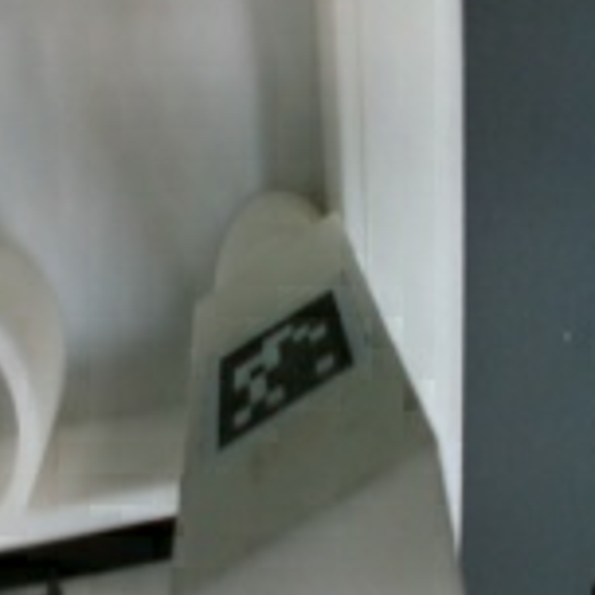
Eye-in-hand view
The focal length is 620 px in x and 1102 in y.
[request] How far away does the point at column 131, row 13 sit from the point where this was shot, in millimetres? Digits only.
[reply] 139
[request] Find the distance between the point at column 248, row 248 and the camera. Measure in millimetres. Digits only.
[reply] 140
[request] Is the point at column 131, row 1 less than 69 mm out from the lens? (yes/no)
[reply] No
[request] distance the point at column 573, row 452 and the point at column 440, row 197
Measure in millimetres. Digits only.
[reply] 79
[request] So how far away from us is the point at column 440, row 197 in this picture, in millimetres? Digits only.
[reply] 126
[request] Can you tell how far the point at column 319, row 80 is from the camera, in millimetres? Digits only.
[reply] 147
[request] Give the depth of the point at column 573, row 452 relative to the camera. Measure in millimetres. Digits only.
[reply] 176
